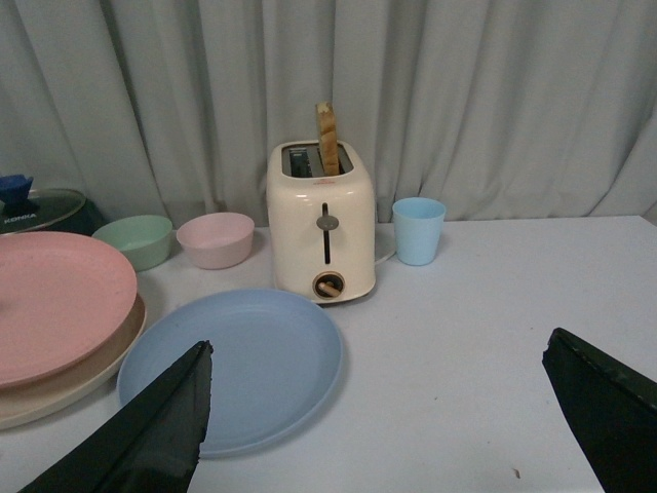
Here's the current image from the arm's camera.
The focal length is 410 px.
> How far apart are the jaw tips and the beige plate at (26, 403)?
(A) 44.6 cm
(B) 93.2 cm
A
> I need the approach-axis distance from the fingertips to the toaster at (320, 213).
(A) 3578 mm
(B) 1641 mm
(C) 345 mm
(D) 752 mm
C
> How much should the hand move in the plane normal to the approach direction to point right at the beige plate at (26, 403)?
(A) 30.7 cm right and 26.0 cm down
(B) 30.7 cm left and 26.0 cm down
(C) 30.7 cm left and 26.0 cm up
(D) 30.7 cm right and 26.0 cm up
B
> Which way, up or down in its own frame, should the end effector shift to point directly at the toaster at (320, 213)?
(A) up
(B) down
B
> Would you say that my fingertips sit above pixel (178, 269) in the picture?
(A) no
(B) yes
A
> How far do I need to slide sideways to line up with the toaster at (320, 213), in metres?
0.019 m left.
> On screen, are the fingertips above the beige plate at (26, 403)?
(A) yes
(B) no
A
